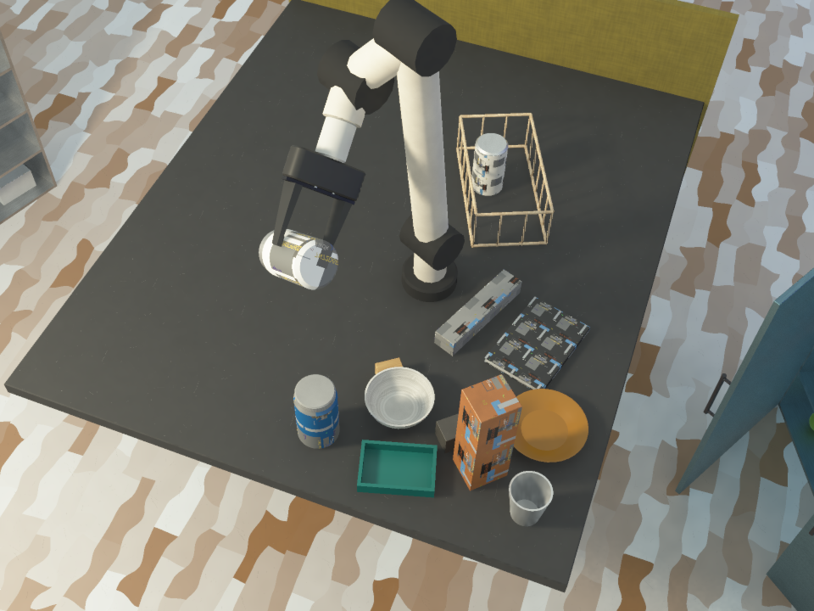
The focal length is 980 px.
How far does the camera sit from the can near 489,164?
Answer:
197 cm
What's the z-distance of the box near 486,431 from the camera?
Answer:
149 cm
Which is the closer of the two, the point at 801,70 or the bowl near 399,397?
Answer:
The bowl near 399,397
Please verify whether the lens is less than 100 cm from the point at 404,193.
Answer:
No
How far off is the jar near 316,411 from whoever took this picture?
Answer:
158 cm
